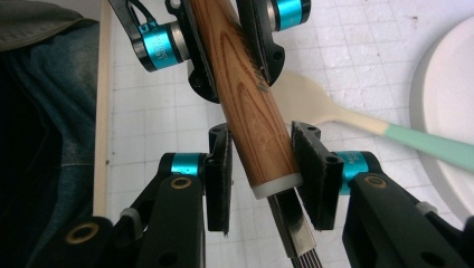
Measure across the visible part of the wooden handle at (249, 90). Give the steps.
Physical size ≈ 1.9 cm
Edges: (220, 101), (267, 85)
Size in the image = √((267 − 220)² + (101 − 85)²) = 50 px
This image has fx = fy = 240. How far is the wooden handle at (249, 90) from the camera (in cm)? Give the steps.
Depth = focal length × physical size ÷ size in the image = 240 × 1.9 ÷ 50 = 9.1 cm
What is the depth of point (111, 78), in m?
0.189
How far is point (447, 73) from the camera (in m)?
0.179
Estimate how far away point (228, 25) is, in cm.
9.7
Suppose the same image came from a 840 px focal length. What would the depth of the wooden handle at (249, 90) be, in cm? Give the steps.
Depth = focal length × physical size ÷ size in the image = 840 × 1.9 ÷ 50 = 31.9 cm
